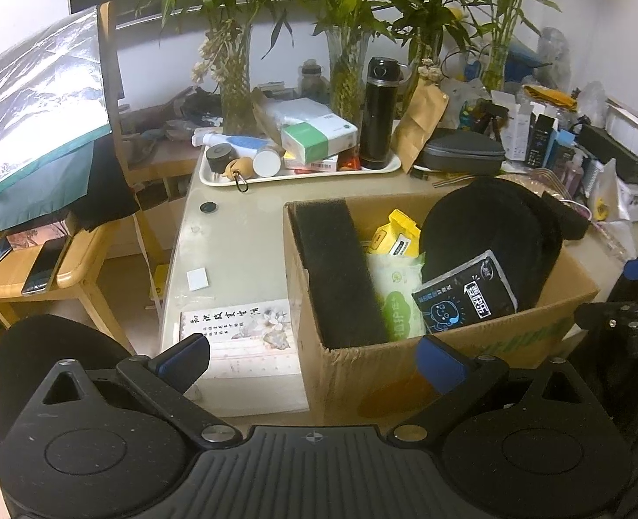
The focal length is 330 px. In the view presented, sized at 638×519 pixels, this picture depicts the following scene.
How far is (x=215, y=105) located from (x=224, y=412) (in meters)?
0.894

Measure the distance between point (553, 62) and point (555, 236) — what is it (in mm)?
1437

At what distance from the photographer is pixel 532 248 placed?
0.218m

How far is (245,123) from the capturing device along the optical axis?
69.4cm

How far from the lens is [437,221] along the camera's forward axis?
27.3 centimetres

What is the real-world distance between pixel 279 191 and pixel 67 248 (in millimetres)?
456

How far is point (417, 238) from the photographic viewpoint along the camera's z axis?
298 millimetres

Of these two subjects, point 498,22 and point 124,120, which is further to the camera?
point 124,120

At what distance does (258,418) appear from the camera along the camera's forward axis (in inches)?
12.22

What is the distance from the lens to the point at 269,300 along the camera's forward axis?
423 mm

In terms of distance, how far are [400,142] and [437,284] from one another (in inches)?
21.20

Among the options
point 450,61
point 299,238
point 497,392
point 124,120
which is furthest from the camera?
point 450,61

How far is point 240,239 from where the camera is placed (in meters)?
0.510

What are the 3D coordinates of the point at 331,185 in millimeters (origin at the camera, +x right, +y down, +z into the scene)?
(25, -146, 629)

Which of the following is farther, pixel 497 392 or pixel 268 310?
pixel 268 310

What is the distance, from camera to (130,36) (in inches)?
33.36

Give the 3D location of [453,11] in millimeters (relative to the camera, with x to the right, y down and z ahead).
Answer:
(535, -978, 915)

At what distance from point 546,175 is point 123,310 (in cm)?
129.1

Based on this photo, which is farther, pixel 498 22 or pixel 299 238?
pixel 498 22

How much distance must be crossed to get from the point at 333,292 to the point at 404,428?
0.539ft

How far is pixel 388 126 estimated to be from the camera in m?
0.621

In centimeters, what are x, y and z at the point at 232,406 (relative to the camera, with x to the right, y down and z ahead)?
(-9.3, 15.9, 31.7)

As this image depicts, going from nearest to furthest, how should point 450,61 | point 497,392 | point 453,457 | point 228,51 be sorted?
1. point 453,457
2. point 497,392
3. point 228,51
4. point 450,61
